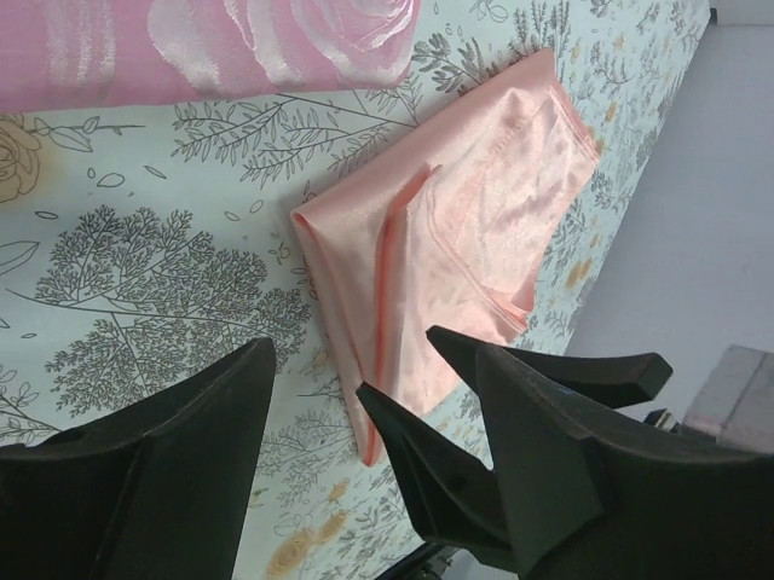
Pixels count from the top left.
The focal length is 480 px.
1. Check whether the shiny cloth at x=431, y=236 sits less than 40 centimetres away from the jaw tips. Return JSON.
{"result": true}
